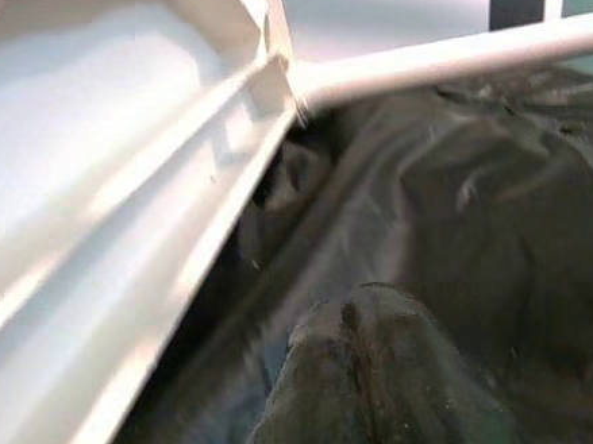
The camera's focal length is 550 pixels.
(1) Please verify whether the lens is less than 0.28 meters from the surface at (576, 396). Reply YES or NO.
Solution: YES
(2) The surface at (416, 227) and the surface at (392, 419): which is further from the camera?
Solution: the surface at (416, 227)
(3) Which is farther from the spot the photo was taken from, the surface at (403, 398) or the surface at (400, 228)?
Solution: the surface at (400, 228)
